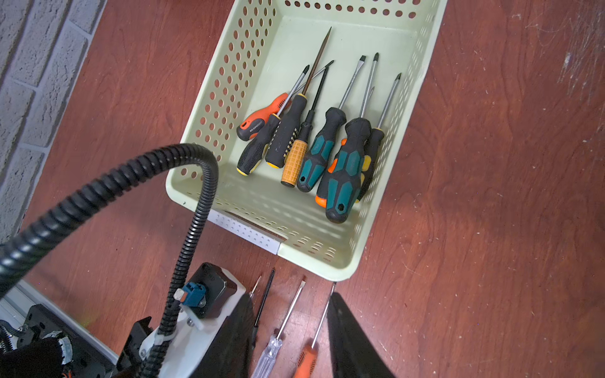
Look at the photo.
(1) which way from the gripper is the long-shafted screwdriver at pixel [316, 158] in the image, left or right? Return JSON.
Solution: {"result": "right"}
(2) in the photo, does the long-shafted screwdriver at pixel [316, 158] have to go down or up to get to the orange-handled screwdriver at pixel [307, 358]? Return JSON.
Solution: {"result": "down"}
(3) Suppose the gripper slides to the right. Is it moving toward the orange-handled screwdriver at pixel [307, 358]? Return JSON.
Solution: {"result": true}
